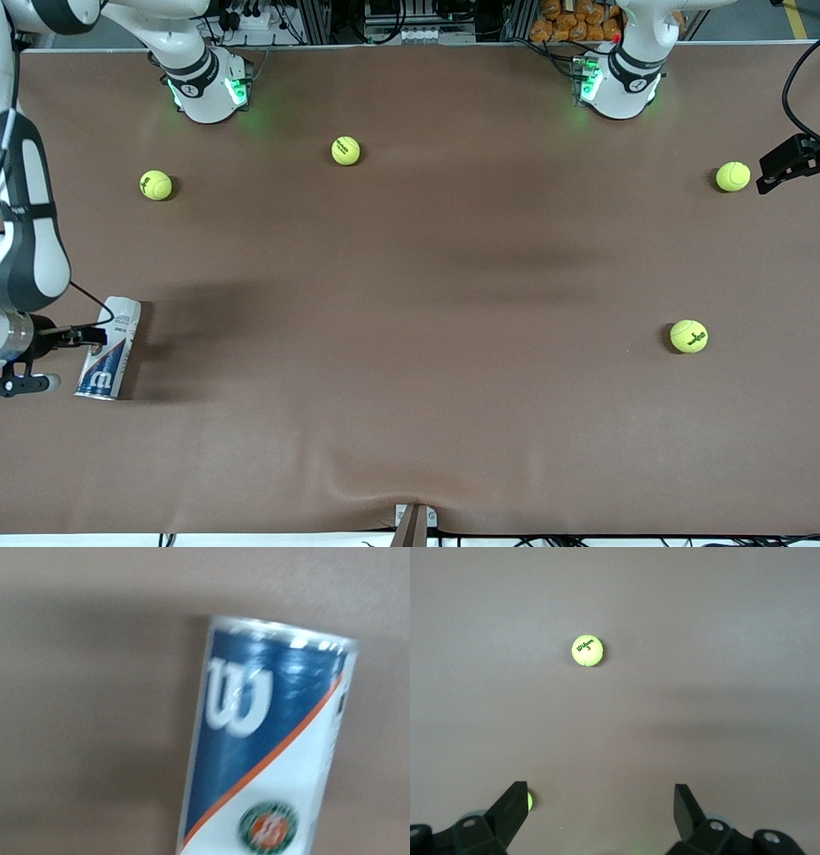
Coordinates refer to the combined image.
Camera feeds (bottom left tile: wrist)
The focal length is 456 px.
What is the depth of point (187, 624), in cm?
26.5
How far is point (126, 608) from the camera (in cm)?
26.2
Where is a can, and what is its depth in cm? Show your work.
Pixel: (257, 839)
Endpoints: (184, 807), (315, 826)
Apparent span = √((315 - 184)² + (826 - 807)²) = 132 px
Actual span ≈ 6.8 cm
Distance = focal length × actual span / apparent span = 456 × 6.8 / 132 = 23.5 cm
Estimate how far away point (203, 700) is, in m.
0.23
